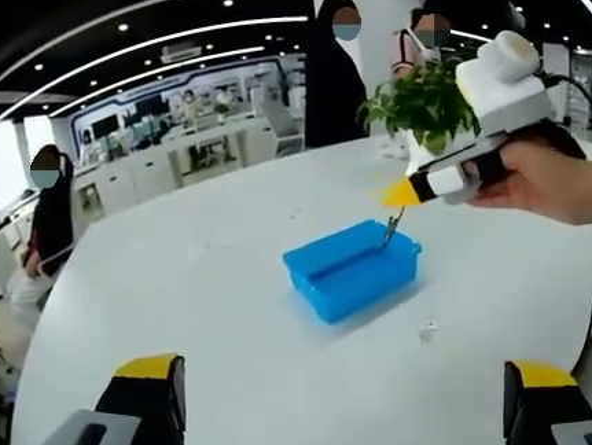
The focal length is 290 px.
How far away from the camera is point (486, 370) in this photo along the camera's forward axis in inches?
9.11

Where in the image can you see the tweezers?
[390, 230]

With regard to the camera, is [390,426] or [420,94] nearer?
[390,426]

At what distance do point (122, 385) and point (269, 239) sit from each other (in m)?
0.51

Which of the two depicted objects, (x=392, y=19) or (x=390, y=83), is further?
(x=392, y=19)

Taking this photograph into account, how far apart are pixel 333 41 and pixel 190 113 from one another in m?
4.08

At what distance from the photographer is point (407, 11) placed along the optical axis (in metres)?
2.53

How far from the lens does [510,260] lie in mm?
370

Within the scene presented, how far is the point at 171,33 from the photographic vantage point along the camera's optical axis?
3579mm

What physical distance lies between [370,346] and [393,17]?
3.44m

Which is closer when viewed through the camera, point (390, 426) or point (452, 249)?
point (390, 426)

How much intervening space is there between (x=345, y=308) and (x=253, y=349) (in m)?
0.13

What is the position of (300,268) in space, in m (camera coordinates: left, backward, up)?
(-0.006, -0.437, -0.070)

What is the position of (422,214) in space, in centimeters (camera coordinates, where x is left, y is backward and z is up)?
(-25.9, -55.9, 1.5)

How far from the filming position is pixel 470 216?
51.5 cm

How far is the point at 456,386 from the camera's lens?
0.751 ft

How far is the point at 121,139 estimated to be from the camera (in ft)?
14.04

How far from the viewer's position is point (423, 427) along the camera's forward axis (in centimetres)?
20.2
